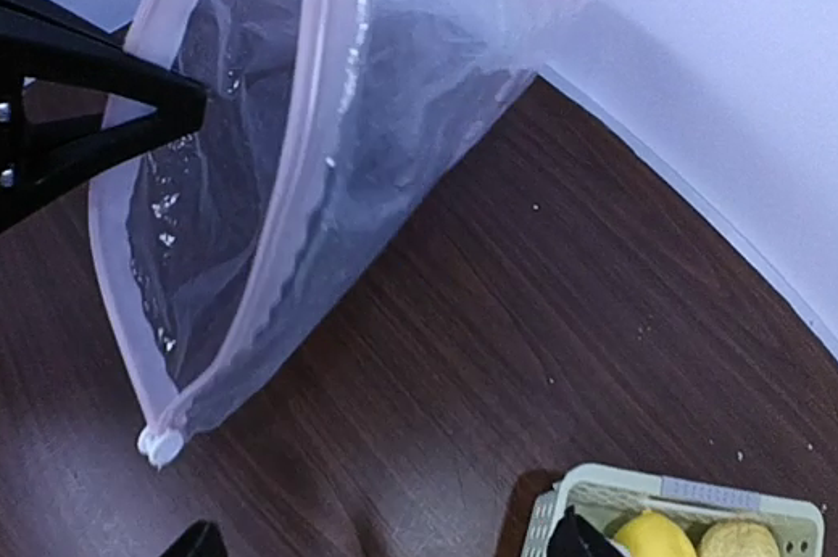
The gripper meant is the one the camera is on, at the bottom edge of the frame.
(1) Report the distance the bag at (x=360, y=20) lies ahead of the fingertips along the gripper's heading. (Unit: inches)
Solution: 2.6 inches
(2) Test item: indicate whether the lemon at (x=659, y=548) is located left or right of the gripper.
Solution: right
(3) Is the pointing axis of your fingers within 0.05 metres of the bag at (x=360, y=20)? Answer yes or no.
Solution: no
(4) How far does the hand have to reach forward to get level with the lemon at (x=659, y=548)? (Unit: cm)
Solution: 12.5 centimetres
